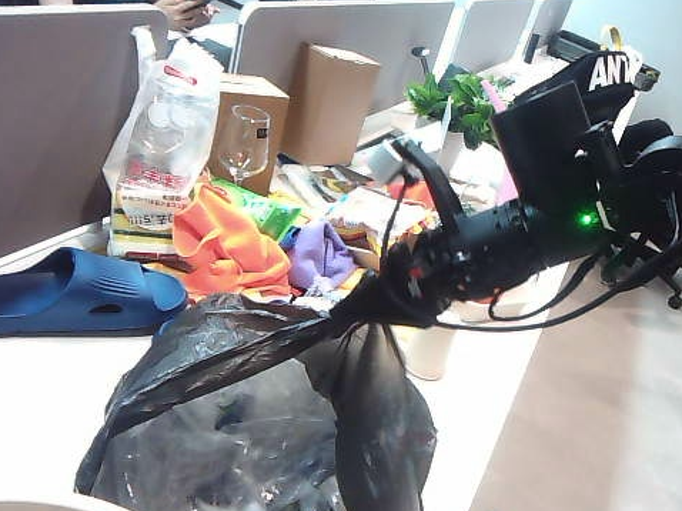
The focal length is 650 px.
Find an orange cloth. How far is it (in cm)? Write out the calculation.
Location: (217, 239)
Opposite edges: (173, 241), (274, 241)
Span in the image = 274 − 173 = 101 px
Actual span ≈ 14.6 cm
Depth = focal length × actual span / span in the image = 650 × 14.6 / 101 = 94.0 cm
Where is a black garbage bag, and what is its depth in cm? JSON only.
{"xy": [280, 428], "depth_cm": 57.3}
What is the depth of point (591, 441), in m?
2.196
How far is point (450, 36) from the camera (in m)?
2.476
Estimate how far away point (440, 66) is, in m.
2.331
